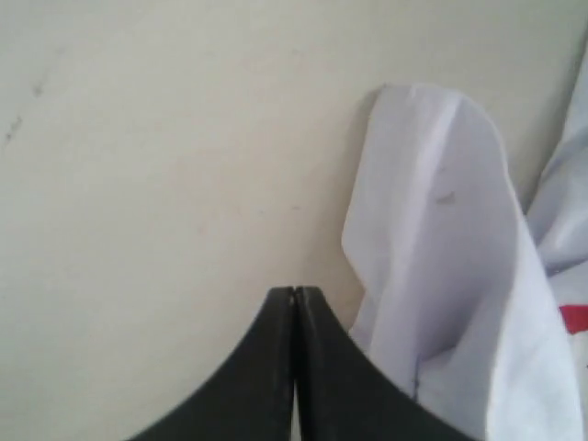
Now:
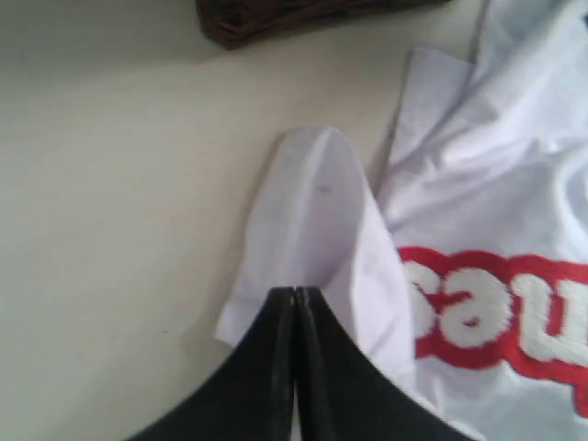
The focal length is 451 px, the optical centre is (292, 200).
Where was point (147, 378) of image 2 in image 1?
[280, 264]
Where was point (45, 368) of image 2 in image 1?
[167, 246]
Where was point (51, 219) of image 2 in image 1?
[155, 65]
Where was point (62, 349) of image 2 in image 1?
[184, 226]
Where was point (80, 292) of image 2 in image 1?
[197, 160]
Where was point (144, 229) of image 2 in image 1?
[269, 79]
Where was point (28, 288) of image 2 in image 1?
[138, 152]
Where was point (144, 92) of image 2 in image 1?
out of view
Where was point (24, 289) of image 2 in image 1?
[134, 154]
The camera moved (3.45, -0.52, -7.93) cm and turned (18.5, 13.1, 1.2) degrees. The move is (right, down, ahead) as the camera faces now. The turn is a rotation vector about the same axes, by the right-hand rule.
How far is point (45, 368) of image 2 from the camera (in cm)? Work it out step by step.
Match in image 1: (167, 246)
Lens distortion: small
Corrected for the turn = (167, 246) rotated by (-18.5, -13.1, -1.2) degrees = (29, 423)
Disparity in y = 423 - 368 = 55 px
Pixels from centre = 423 - 200 = 223 px
Depth = (focal length * move down - pixels from centre * move ahead) / disparity = (451 * (-0.52) - 223 * (-7.93)) / 55 = (-234.52 - (-1768.39)) / 55 = 1533.87 / 55 = 27.9 cm
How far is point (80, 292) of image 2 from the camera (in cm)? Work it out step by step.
Match in image 1: (197, 160)
Lens distortion: small
Corrected for the turn = (197, 160) rotated by (-18.5, -13.1, -1.2) degrees = (77, 315)
Disparity in y = 315 - 292 = 23 px
Pixels from centre = 315 - 200 = 115 px
Depth = (focal length * move down - pixels from centre * move ahead) / disparity = (451 * (-0.52) - 115 * (-7.93)) / 23 = (-234.52 - (-911.95)) / 23 = 677.43 / 23 = 29.5 cm
